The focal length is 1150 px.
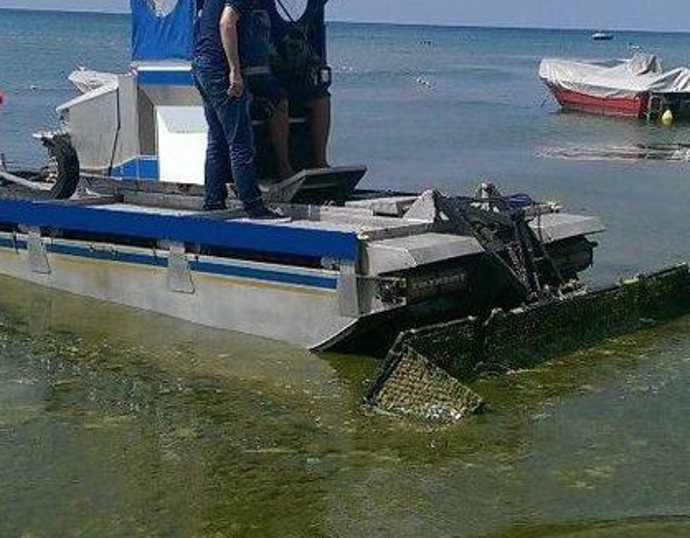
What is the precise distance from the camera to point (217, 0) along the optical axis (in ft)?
30.1

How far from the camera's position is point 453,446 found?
7167mm

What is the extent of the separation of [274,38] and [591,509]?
5.84 meters

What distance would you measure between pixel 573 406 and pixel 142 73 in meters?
5.30

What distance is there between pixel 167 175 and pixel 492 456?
510 cm

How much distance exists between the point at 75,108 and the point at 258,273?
3.39m

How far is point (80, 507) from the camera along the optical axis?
6.31 m

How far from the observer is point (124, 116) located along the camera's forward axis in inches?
435

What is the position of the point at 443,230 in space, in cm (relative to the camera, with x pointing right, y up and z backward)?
(78, 31, -912)

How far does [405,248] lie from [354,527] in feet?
9.35

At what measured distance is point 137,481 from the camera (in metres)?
6.71

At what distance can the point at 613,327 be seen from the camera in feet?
31.3

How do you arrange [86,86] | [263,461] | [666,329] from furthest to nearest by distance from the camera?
1. [86,86]
2. [666,329]
3. [263,461]

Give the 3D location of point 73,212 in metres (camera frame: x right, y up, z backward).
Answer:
(-2.47, 0.52, -10.49)

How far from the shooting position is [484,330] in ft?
27.4

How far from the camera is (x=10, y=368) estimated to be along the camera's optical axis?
29.7 ft

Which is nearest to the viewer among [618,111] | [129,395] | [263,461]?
[263,461]

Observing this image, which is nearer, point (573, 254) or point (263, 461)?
point (263, 461)

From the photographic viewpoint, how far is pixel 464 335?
821 cm

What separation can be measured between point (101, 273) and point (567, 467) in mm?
5236

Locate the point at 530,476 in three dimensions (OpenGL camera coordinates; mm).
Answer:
(1084, -1209, -6688)

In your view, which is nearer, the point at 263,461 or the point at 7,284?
the point at 263,461

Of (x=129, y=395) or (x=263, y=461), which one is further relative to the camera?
(x=129, y=395)
